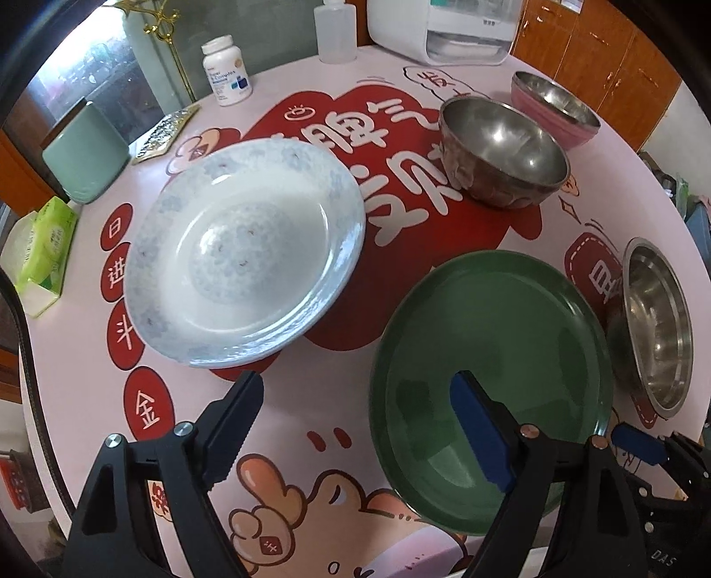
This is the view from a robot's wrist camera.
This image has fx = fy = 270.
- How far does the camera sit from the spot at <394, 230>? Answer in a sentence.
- The estimated depth of the spot at <394, 230> from the camera is 187 mm.
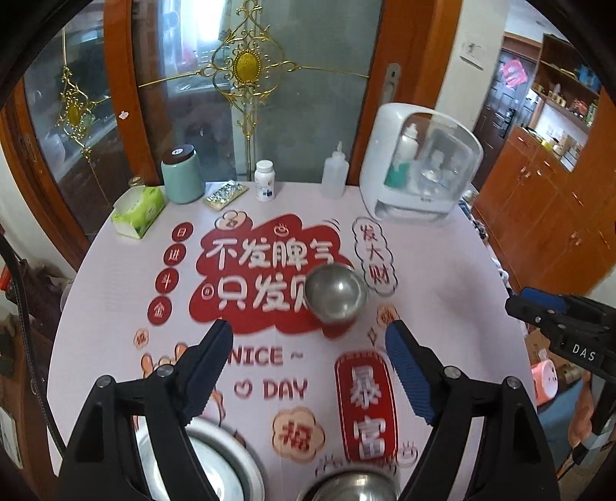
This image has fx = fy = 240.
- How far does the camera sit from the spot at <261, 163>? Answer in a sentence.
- The estimated depth of the spot at <261, 163> from the camera is 526 mm.
